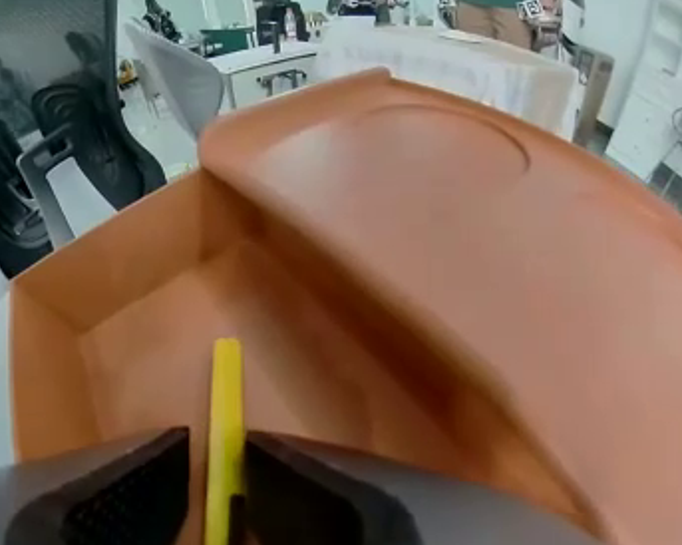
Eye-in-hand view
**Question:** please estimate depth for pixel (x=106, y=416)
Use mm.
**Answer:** 93 mm, roughly.

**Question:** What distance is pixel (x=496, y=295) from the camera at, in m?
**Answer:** About 0.09 m from the camera.

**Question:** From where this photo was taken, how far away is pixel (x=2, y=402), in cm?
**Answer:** 8 cm.

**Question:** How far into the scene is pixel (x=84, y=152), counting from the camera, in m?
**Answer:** The camera is 0.36 m from pixel (x=84, y=152).

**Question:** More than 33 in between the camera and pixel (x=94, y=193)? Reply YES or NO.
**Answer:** NO

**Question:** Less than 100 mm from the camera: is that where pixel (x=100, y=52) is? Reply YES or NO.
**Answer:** NO

